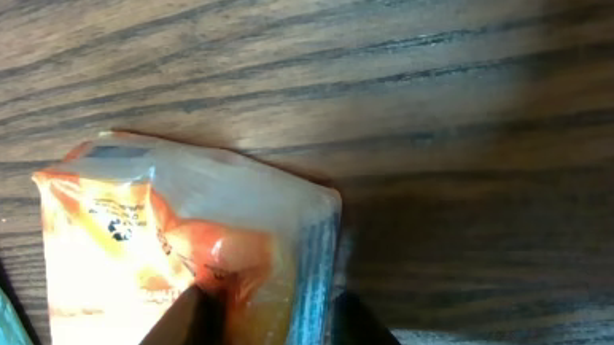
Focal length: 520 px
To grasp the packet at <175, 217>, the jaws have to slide left.
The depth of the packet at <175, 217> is 8.9 cm.
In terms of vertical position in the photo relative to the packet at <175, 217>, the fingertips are further down.
